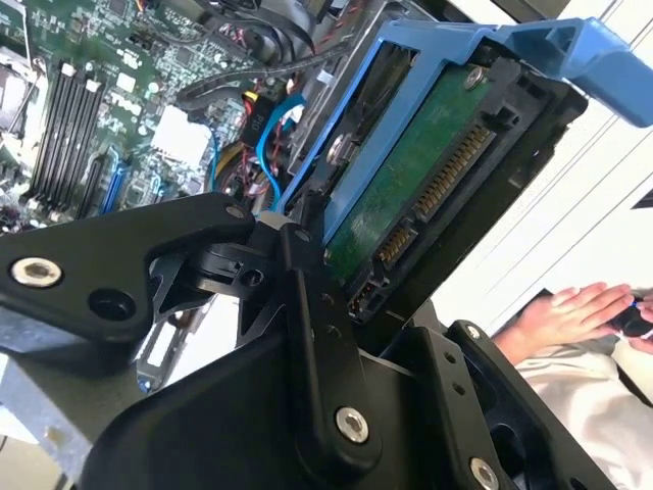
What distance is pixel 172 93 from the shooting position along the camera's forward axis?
0.354 meters

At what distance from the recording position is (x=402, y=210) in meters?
0.105

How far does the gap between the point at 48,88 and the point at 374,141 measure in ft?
1.167

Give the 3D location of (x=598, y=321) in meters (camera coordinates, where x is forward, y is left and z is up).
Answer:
(0.625, -0.427, -0.122)

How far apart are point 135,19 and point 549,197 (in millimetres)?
428

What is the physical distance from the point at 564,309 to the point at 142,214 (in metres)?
0.696

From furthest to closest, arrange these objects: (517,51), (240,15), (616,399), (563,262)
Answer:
(616,399)
(563,262)
(240,15)
(517,51)

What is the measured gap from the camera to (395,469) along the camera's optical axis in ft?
0.232

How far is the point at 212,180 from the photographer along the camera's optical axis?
12.79 inches

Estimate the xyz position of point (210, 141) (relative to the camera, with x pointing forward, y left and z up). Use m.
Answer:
(0.373, 0.106, 0.094)

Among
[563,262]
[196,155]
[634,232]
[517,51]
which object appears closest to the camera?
[517,51]

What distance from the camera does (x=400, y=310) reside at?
0.111 meters

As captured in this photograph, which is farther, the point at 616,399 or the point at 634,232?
the point at 616,399

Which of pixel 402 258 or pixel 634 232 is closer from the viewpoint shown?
pixel 402 258

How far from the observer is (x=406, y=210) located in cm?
10.4

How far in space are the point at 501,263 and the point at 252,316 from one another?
42.7cm

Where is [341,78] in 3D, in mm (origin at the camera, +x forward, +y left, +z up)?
(231, -9, 94)

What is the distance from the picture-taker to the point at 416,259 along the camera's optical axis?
0.103 metres

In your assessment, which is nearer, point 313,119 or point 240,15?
point 313,119

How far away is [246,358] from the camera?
0.077 meters

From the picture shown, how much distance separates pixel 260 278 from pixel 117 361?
4.8 centimetres

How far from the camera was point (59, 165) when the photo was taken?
387 millimetres

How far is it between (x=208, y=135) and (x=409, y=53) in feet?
0.896
